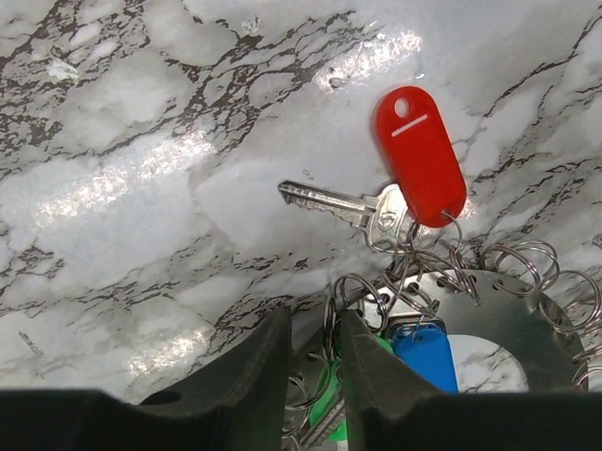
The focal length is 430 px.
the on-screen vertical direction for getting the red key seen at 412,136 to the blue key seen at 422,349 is down
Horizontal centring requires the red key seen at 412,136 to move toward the left.
